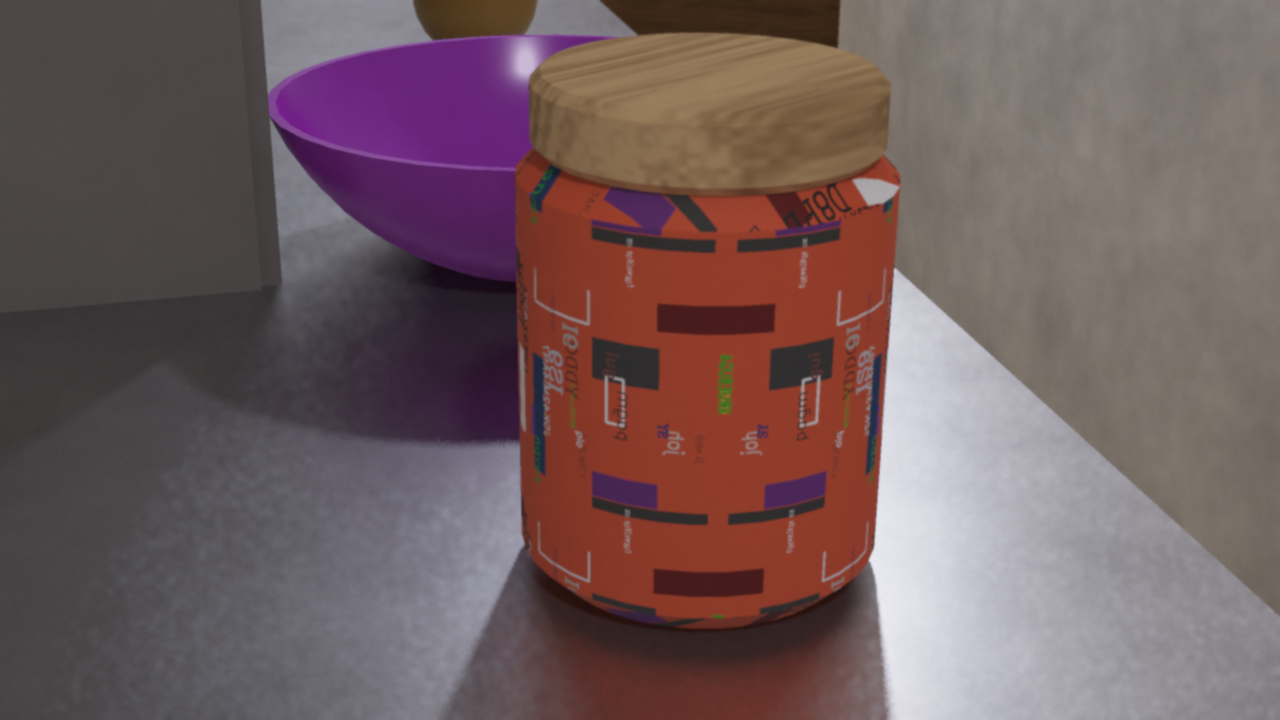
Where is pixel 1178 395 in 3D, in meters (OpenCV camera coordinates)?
(0.266, 0.018, 0.849)

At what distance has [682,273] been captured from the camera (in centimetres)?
30.2

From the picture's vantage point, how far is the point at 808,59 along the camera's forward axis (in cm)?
33.4

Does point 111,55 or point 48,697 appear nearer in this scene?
point 48,697

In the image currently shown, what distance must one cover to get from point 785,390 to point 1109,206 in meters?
0.633

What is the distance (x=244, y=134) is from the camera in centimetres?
49.0

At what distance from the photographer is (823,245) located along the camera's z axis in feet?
1.004

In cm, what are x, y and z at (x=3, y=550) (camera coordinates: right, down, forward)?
(-13.4, 4.0, 36.3)

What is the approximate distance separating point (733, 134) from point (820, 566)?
0.089 meters

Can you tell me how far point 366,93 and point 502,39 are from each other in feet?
0.187

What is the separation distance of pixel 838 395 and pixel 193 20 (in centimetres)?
24.3

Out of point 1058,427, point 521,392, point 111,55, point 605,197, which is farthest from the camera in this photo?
point 111,55

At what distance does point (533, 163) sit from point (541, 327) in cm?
3.1

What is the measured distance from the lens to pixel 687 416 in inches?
12.32

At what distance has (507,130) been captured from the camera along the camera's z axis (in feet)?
1.971

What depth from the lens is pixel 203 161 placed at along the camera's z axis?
0.489 metres

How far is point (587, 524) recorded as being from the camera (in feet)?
1.082

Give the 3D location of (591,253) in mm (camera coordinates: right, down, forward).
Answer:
(-9, -19, 308)

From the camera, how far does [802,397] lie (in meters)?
0.316

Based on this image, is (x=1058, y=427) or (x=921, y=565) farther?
(x=1058, y=427)

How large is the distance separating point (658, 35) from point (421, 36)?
1.637 ft

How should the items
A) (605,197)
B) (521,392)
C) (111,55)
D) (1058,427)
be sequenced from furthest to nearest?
(111,55)
(1058,427)
(521,392)
(605,197)

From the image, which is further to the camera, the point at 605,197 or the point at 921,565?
the point at 921,565
